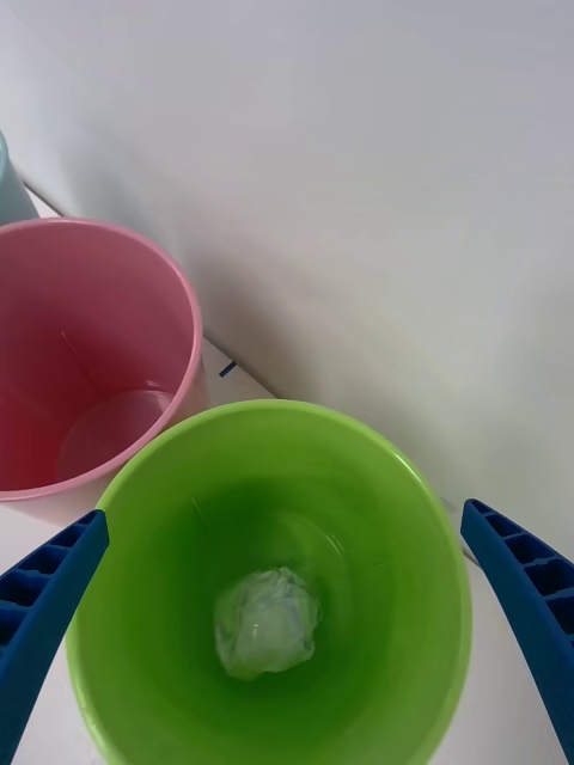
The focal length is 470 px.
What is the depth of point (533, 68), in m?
0.158
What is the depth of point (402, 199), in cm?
22.7
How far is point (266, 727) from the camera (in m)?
0.247
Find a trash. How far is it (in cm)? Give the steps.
Pixel: (266, 622)
Edges: (214, 636), (319, 610)
Apparent size = sqrt((319 - 214)^2 + (636 - 610)^2) = 108 px
Actual size: about 7.7 cm
Depth = focal length * actual size / apparent size = 470 * 7.7 / 108 = 33.5 cm
